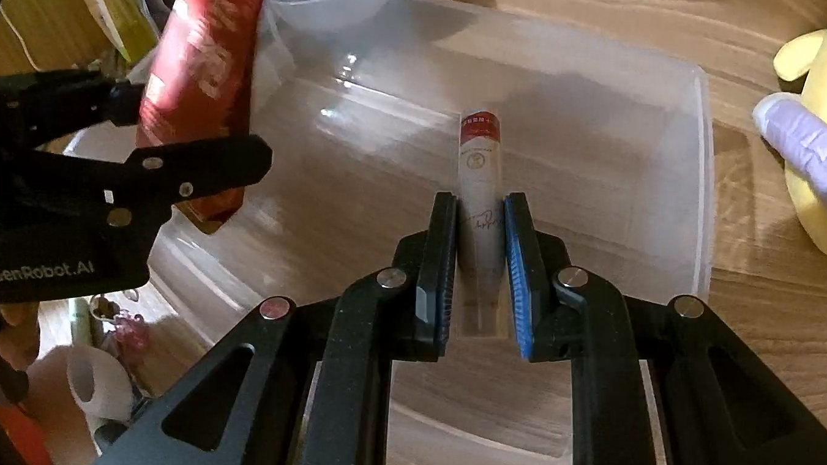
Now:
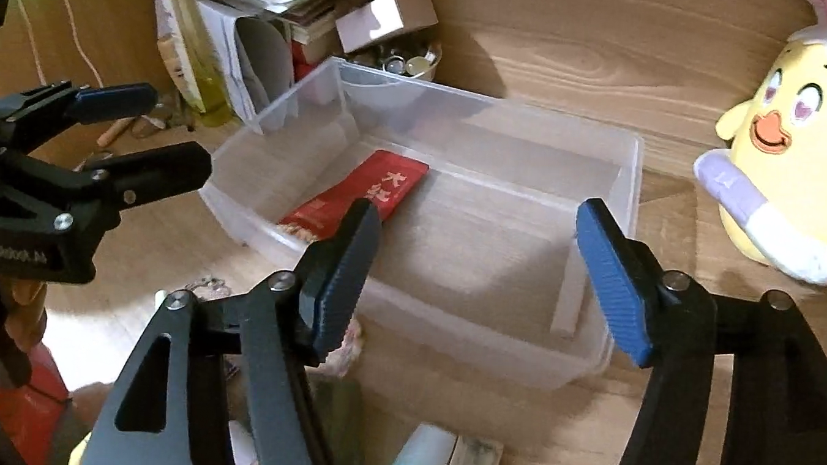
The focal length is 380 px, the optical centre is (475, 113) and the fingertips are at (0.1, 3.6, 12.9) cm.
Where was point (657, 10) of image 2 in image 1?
out of view
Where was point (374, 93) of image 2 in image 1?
[311, 12]
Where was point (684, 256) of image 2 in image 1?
[741, 242]
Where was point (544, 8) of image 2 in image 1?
out of view
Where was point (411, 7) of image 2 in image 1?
out of view
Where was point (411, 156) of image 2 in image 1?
[367, 97]
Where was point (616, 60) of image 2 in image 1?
out of view
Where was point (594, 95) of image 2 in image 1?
[613, 9]
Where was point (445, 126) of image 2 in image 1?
[415, 53]
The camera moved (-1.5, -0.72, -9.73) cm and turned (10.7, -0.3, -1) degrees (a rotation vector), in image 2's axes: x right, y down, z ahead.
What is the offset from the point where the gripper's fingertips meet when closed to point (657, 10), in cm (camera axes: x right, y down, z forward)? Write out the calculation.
Same point in image 1: out of view, so can't triangulate
Estimated depth ≈ 28.9 cm
Right of the camera ≈ 15.6 cm
Down from the camera ≈ -8.8 cm
From the fingertips = (right, down, depth) − fingertips = (15.6, -8.8, 28.9) − (0.1, 3.6, 12.9) = (15.5, -12.4, 16.0) cm
If I closed now, would that point be between the fingertips? no
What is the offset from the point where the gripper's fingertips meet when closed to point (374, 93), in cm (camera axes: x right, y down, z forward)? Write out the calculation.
Same point in image 1: (311, 12)
Lens distortion: too large to triangulate
Estimated depth ≈ 31.0 cm
Right of the camera ≈ -8.4 cm
Down from the camera ≈ -1.6 cm
From the fingertips = (right, down, depth) − fingertips = (-8.4, -1.6, 31.0) − (0.1, 3.6, 12.9) = (-8.5, -5.2, 18.1) cm
If I closed now, would that point be between the fingertips? no
